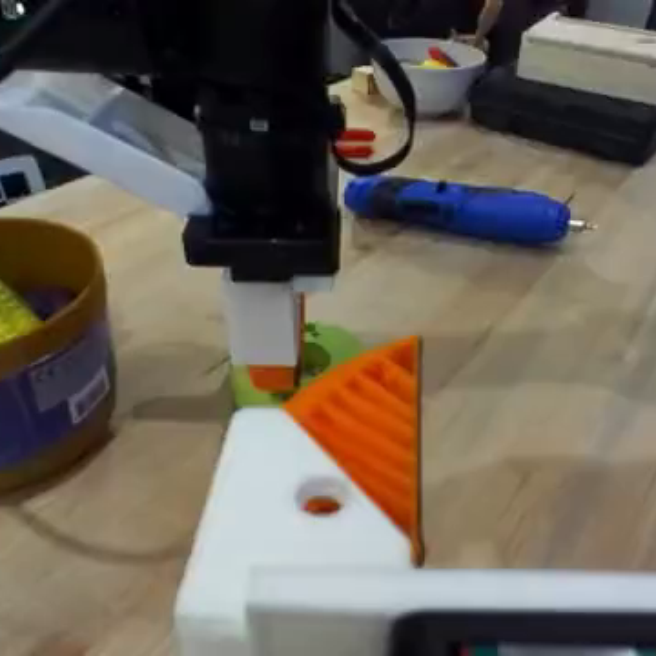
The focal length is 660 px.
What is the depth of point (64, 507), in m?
0.34
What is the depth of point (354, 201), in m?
0.61
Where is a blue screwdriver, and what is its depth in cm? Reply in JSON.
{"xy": [489, 212], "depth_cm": 57.9}
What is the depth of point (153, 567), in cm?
31.9
